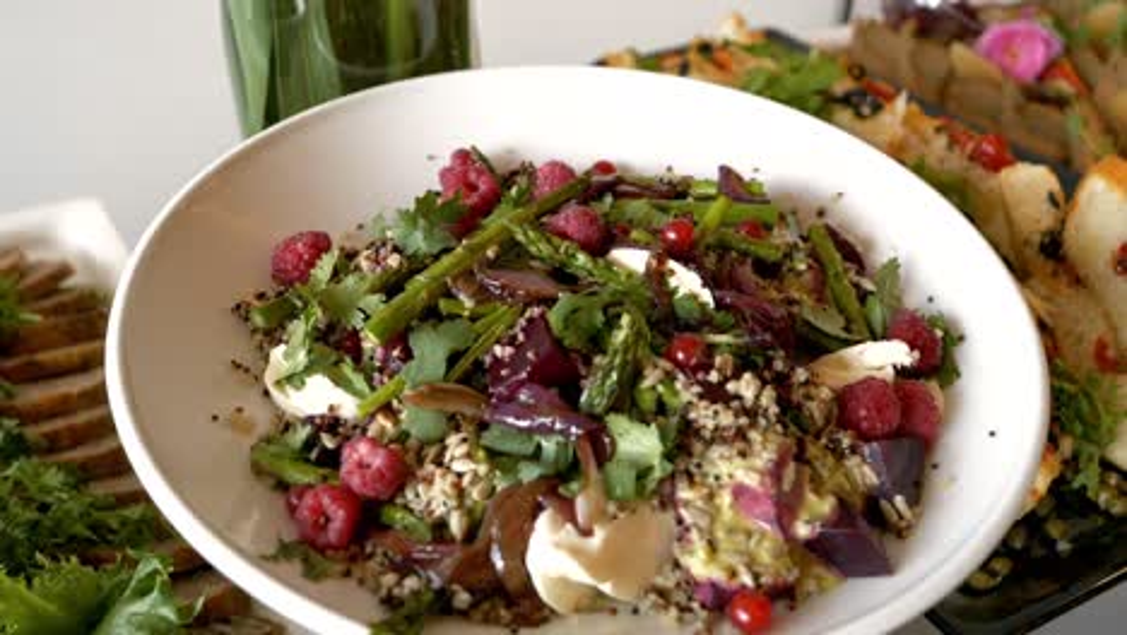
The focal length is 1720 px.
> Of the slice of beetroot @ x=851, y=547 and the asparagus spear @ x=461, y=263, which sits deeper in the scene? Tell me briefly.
I think the asparagus spear.
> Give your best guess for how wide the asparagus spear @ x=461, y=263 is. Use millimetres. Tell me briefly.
About 9 mm, judging by the image.
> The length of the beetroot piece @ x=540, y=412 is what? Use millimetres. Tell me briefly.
Roughly 42 mm at its longest.
